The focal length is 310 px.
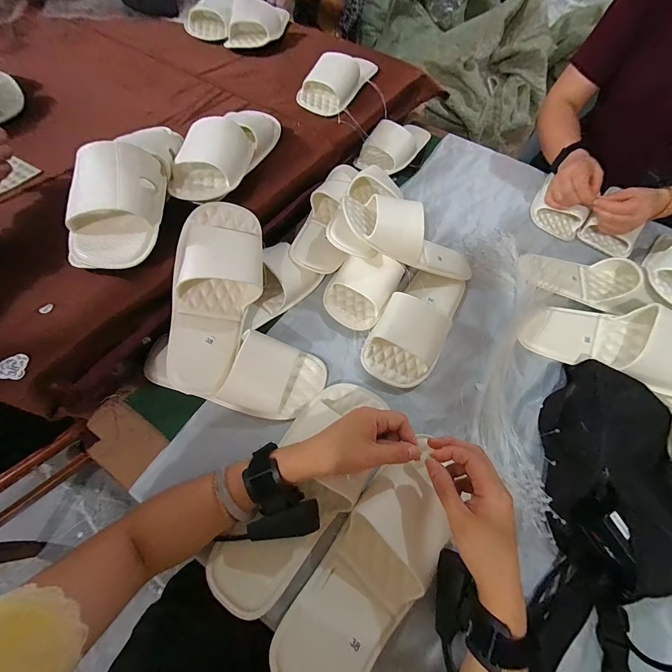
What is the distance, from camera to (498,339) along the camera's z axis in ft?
1.587

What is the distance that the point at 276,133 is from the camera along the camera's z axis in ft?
1.708

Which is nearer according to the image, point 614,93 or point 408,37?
point 614,93

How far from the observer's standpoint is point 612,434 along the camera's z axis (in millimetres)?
382

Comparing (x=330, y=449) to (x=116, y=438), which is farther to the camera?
(x=116, y=438)

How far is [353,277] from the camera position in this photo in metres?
0.482

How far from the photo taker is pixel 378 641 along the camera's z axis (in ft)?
0.991

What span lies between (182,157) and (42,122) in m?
0.314

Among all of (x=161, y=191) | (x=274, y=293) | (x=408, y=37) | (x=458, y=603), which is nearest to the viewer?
(x=458, y=603)

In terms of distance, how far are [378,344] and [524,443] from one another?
0.755ft

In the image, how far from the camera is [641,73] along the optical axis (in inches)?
25.51

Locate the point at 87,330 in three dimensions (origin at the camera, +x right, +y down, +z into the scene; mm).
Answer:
(-289, -6, 356)

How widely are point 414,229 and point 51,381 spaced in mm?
483

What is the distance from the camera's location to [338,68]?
0.580 metres

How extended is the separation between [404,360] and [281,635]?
333 mm

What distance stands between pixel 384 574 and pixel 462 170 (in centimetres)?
77.4

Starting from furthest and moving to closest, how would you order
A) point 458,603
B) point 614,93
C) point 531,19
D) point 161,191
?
point 531,19 → point 614,93 → point 161,191 → point 458,603

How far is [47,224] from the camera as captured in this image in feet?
1.536

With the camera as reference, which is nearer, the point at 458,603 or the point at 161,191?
the point at 458,603

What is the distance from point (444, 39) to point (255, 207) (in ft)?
5.841

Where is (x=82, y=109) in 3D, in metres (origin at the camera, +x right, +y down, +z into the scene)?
(-0.472, -0.422, 0.569)

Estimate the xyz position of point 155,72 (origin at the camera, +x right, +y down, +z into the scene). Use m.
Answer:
(-0.410, -0.600, 0.697)

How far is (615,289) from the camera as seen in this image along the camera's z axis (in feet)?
1.738
